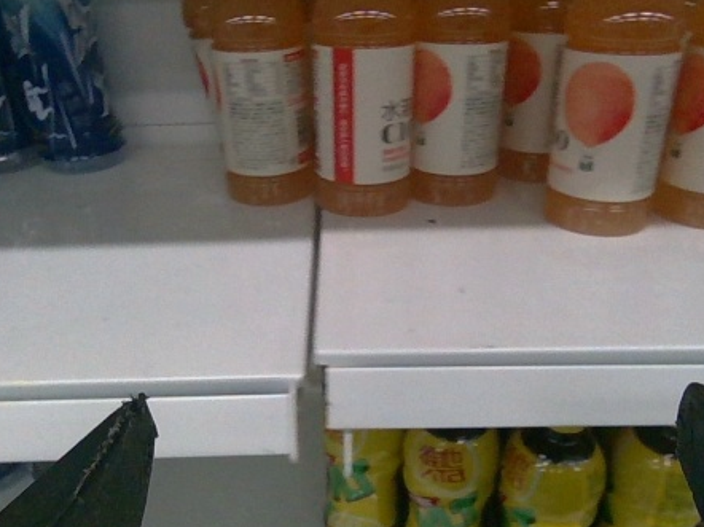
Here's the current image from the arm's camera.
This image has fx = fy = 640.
The gripper's remaining advance to be level with the shelf joint at column 314, row 363 is 16.4 centimetres.
Measured left/right from the fingertips, the shelf joint at column 314, row 363 sits 2.6 centimetres left.
